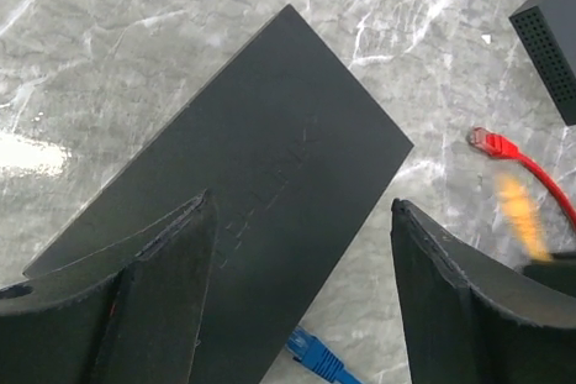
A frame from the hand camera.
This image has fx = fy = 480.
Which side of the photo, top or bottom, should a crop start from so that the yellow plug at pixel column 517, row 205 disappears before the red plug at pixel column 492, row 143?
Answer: bottom
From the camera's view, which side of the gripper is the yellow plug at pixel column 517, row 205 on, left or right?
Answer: right
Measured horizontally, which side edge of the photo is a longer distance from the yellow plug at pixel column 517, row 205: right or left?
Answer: left
